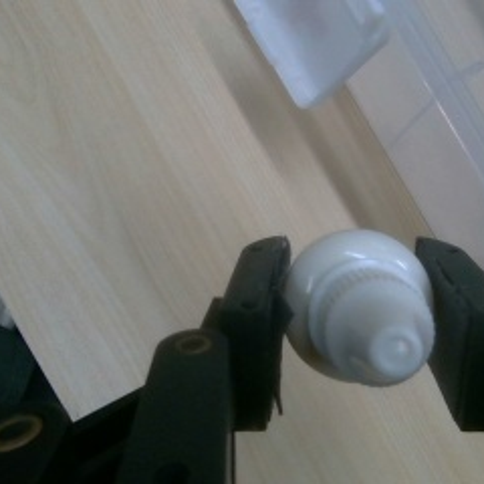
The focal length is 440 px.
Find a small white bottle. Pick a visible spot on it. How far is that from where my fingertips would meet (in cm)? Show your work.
Where the fingertips would meet: at (342, 267), depth ≈ 11.2 cm
Small white bottle: at (357, 287), depth ≈ 7.7 cm
Ahead = object depth − fingertip depth = 7.7 − 11.2 = -3.5 cm
Right of the fingertips ≈ 0.0 cm
Down from the fingertips ≈ 0.1 cm
Distance = √(ahead² + right² + down²) = √((-3.5)² + 0.0² + 0.1²) = 3.5 cm
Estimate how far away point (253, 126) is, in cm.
23.7
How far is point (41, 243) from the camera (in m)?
0.227
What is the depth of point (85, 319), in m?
0.228
